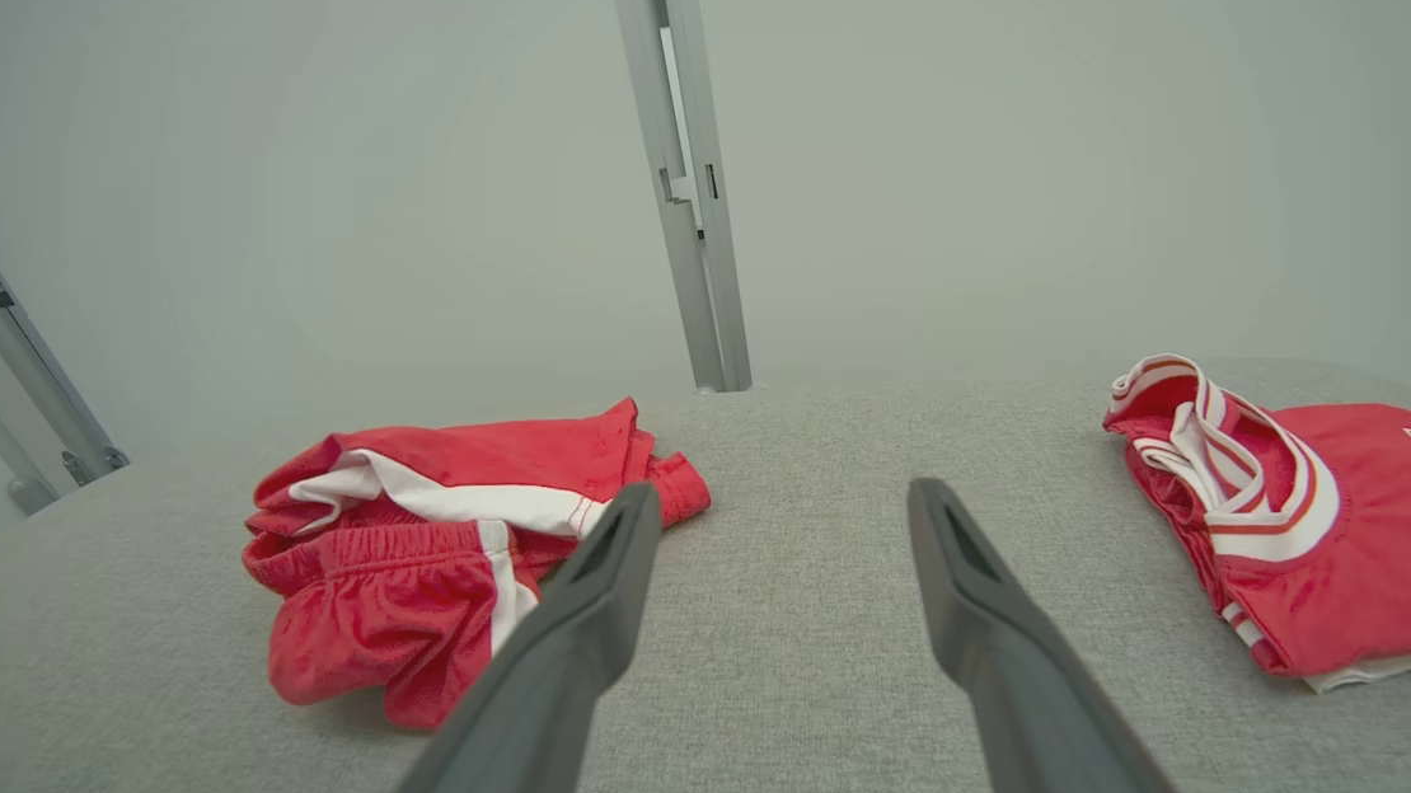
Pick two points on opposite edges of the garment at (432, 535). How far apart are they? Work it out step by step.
Physical size ≈ 18.0 cm
Edge pixels: (269, 668), (576, 419)
Apparent size = sqrt((576 - 269)^2 + (668 - 419)^2) = 395 px
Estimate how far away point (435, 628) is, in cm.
22.1
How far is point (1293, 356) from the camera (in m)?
0.700
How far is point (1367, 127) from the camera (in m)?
0.583
